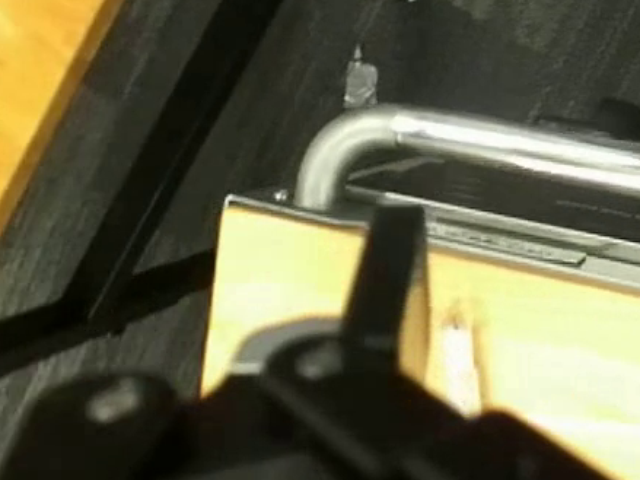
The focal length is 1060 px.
Query: Judging from the image, how far is the spot at pixel (29,32) from the spot at pixel (570,334)?
[A] 0.96 metres
[B] 0.48 metres
Result: B
Query: In three-dimensional space, how far apart are the spot at pixel (236,467) and the spot at pixel (566,37)?
[A] 2.48 metres
[B] 1.35 metres
Result: B
Query: Out of the spot at pixel (70,291) and the spot at pixel (29,32), which is closer in?
[A] the spot at pixel (70,291)
[B] the spot at pixel (29,32)
Result: B
Query: Which has more distance from the camera: the spot at pixel (570,334) or the spot at pixel (260,159)?
[A] the spot at pixel (570,334)
[B] the spot at pixel (260,159)
Result: B
Query: The spot at pixel (236,467) and the spot at pixel (566,37): which of them is farther from the lens?
[A] the spot at pixel (236,467)
[B] the spot at pixel (566,37)
Result: B
